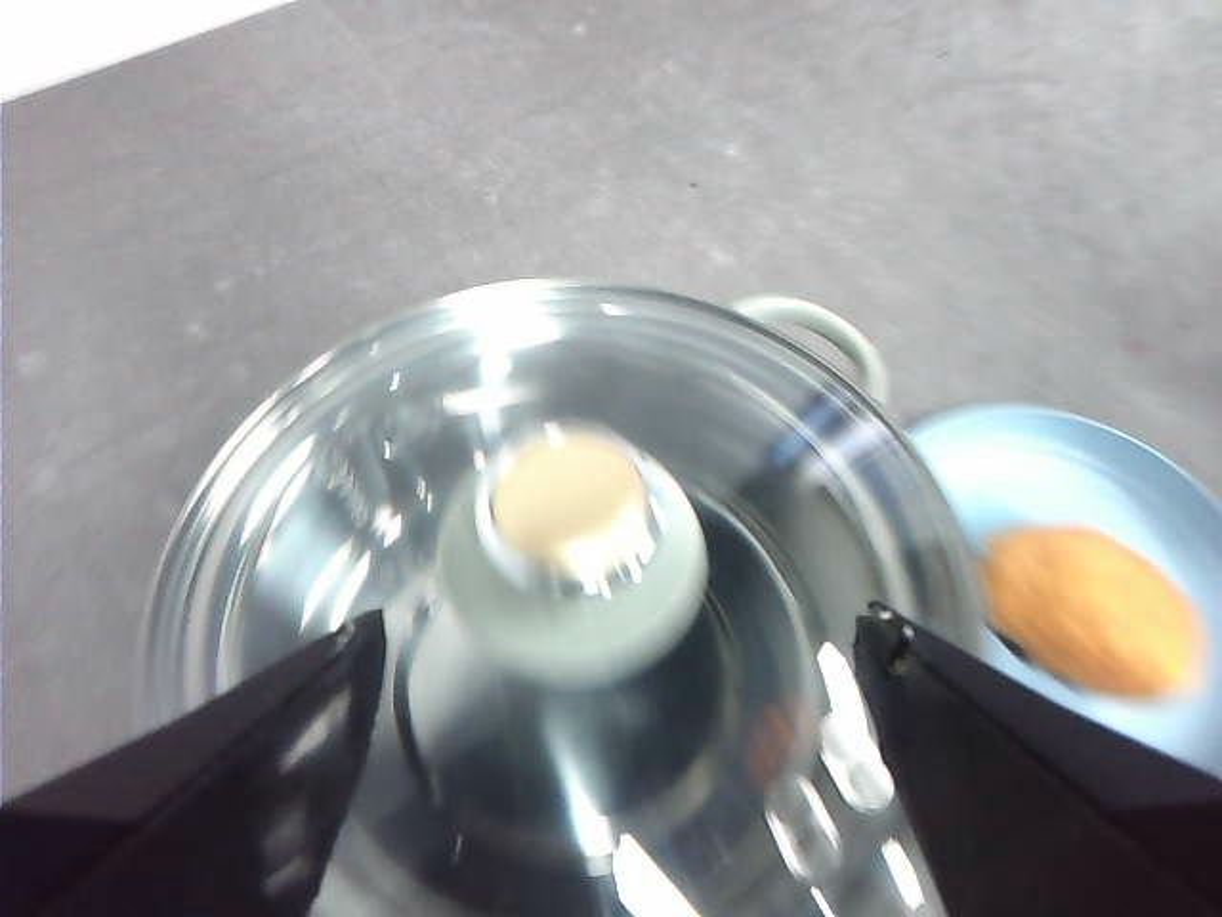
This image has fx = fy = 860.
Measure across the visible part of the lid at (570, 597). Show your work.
True size ≈ 24.8 cm
Edge pixels: (156, 594), (973, 601)
Apparent size = sqrt((973 - 156)^2 + (601 - 594)^2) = 817 px
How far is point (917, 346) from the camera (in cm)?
49.1
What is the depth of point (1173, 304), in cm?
51.4
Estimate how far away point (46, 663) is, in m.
0.383
